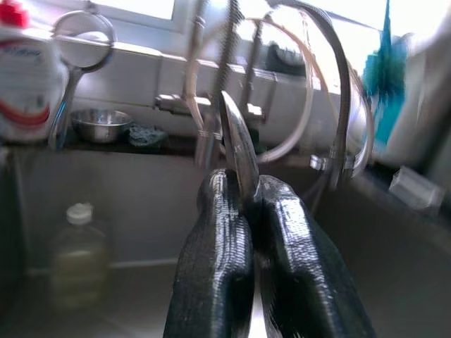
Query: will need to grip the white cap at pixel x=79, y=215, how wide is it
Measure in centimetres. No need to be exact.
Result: 3 centimetres
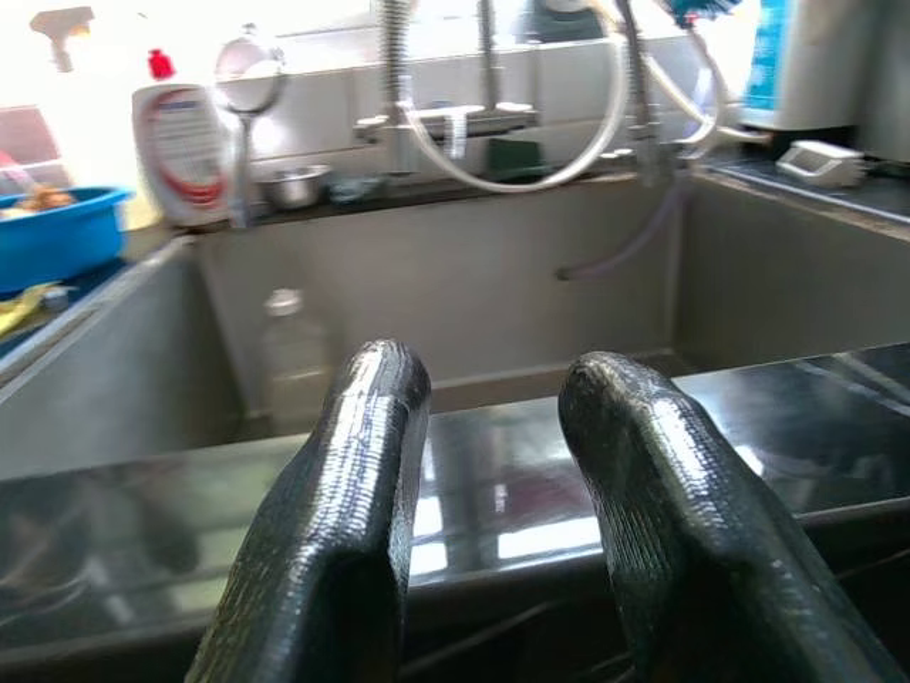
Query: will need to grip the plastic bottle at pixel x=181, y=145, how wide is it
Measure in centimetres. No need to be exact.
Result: 8 centimetres
